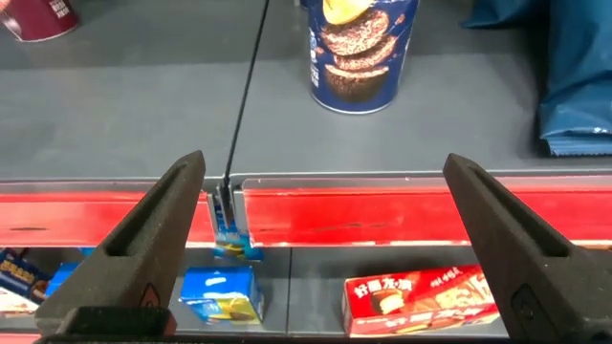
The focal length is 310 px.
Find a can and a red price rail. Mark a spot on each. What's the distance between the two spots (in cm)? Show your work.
Can: at (360, 28), depth ≈ 19.3 cm
Red price rail: at (394, 211), depth ≈ 20.2 cm
Difference in the image plane ≈ 11.7 cm
Depth difference = 20.2 - 19.3 = 0.9 cm
Distance = √(difference in the image plane² + depth difference²) = √(11.7² + 0.9²) = 11.7 cm
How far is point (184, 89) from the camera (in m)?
0.26
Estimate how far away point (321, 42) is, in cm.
20.9
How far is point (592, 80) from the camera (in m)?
0.21
